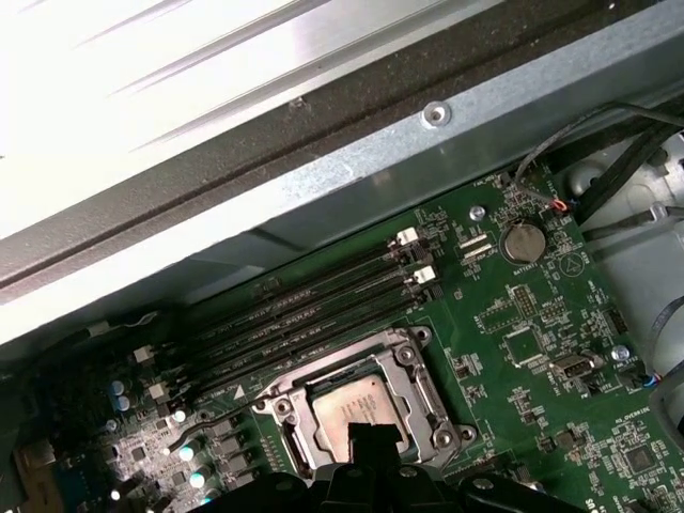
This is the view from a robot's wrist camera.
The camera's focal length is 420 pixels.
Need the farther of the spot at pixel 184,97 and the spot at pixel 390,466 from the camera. the spot at pixel 184,97
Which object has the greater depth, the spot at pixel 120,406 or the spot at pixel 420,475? the spot at pixel 120,406
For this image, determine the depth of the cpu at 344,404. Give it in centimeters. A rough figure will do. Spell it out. twenty-one centimetres
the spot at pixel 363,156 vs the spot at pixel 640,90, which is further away the spot at pixel 640,90
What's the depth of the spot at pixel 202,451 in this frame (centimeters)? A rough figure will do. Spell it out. twenty-three centimetres
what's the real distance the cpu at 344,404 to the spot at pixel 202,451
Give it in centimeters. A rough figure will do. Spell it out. eight centimetres
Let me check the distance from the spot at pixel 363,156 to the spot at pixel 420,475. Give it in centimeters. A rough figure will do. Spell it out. eight centimetres
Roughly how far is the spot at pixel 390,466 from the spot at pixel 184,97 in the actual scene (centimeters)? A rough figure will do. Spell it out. twenty-three centimetres
